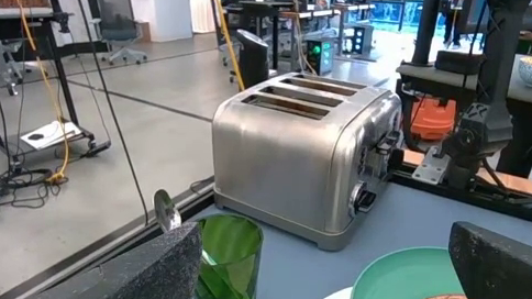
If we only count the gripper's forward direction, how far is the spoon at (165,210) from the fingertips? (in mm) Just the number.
232
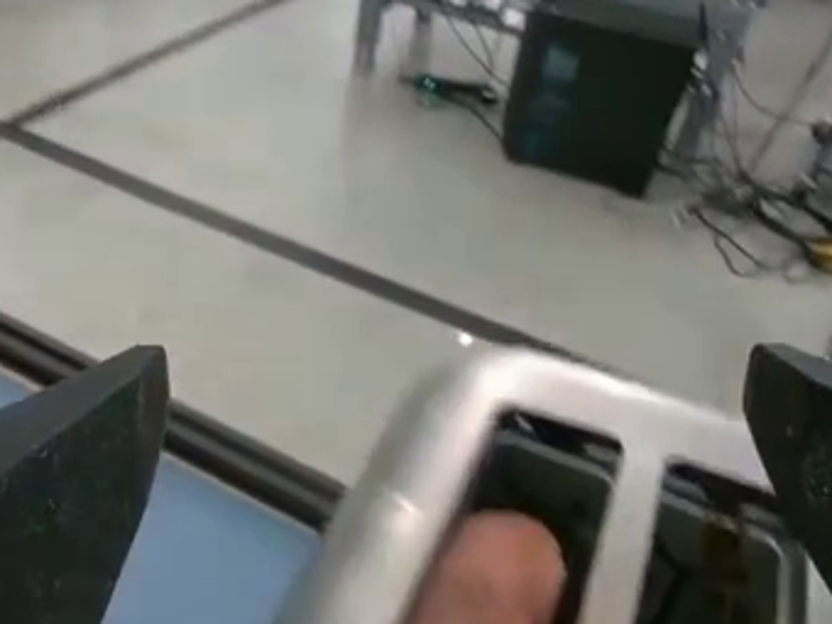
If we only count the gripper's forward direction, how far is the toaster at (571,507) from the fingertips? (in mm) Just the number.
99
